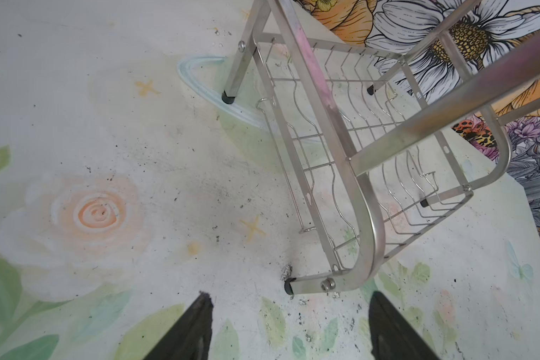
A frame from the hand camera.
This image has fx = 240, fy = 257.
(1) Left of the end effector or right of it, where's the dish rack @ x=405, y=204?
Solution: right
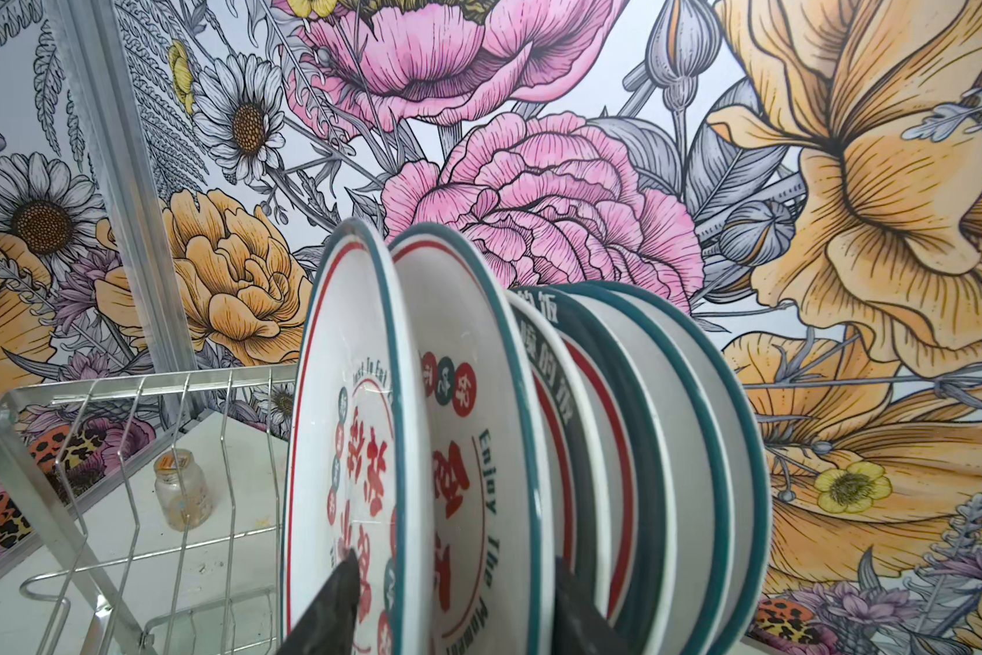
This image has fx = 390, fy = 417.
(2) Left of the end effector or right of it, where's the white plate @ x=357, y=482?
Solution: left
